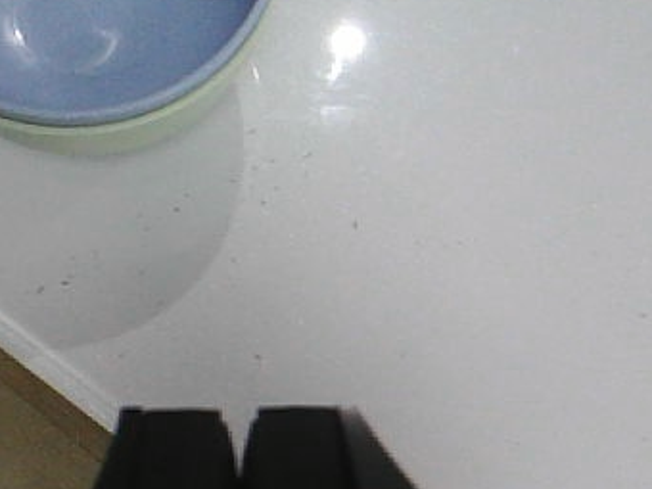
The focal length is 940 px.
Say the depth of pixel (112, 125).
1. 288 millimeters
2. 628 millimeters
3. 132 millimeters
1
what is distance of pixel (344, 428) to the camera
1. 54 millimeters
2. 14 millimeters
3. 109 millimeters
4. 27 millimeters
3
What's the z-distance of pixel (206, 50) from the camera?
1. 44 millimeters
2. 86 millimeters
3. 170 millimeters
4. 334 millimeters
4
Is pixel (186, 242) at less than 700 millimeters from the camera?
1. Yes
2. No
1
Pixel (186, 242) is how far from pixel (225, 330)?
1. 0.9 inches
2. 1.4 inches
2
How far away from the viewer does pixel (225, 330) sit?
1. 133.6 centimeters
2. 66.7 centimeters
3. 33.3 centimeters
3
